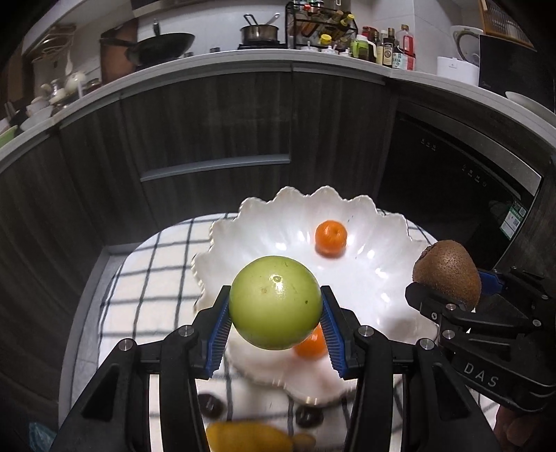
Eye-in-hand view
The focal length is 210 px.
How far does the spot at column 164, row 220 lie from the point of view of this shot?
Answer:
Estimated at 85.3 centimeters.
Compute the depth of the spot at column 312, row 71 in camera coordinates.
Answer:
Looks like 53.7 centimeters.
How much distance separates the camera from the spot at column 201, row 403?
Answer:
Depth: 14.6 centimeters.
Distance between the spot at column 164, row 220 and the spot at column 312, row 71 please
Answer:
Somewhere around 83.0 centimeters.
